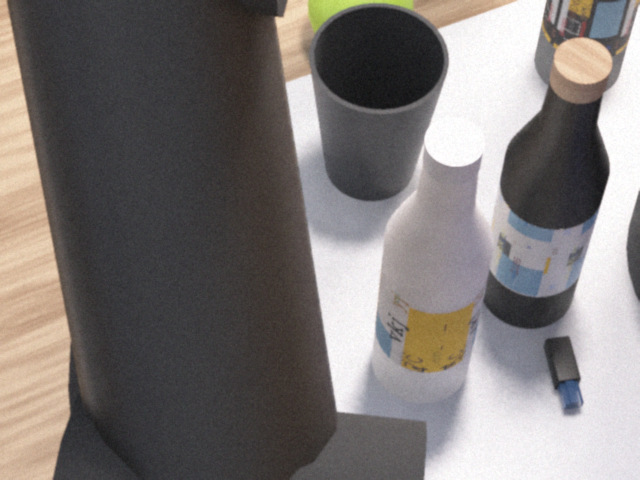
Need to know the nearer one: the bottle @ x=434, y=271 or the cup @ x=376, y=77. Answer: The bottle.
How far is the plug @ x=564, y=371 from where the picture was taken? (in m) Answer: ~1.036 meters.
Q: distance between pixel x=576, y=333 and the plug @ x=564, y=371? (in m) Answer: ~0.037 meters.
